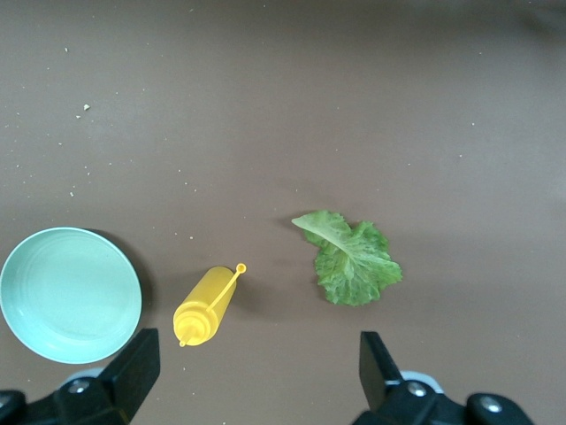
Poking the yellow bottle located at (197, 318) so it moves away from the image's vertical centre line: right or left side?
right
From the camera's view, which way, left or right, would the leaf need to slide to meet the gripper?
left
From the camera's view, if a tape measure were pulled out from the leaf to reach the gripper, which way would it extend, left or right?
left
